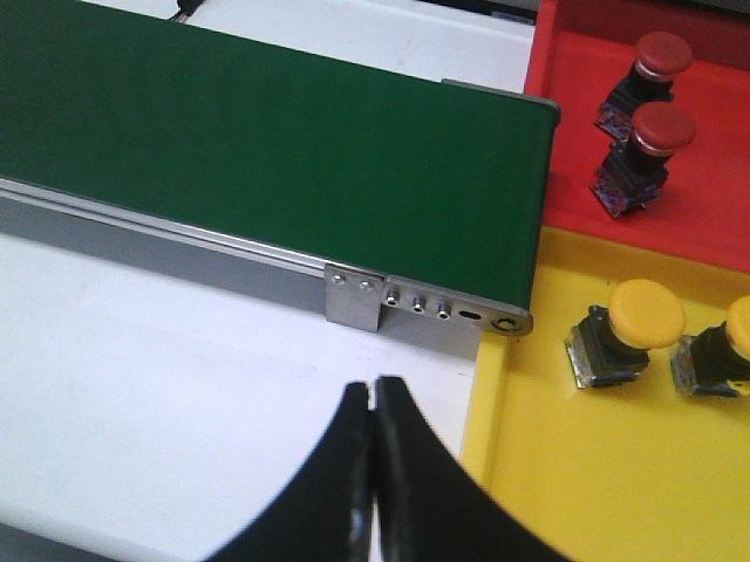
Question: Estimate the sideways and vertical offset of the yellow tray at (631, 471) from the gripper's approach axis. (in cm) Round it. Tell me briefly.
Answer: Go 14 cm right and 15 cm down.

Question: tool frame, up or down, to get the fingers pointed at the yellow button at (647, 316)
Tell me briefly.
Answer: Move down.

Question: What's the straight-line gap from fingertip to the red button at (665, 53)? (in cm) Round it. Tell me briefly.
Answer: 37 cm in a straight line.

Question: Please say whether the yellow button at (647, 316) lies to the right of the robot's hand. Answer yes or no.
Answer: Yes.

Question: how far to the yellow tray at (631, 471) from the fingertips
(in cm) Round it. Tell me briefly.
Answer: 26 cm.

